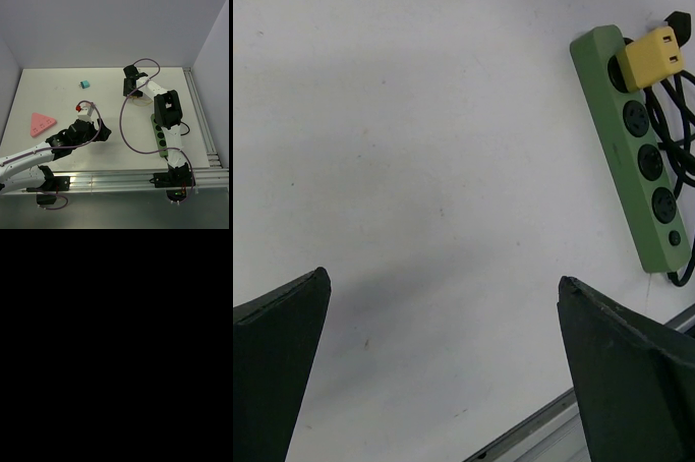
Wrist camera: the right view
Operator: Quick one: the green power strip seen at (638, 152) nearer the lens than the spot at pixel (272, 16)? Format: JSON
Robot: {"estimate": false}
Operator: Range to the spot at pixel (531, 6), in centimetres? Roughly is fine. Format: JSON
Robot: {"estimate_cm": 37}
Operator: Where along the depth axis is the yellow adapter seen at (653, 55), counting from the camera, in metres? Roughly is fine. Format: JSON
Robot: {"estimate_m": 0.35}
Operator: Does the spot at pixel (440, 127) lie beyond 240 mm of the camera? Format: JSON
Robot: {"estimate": true}
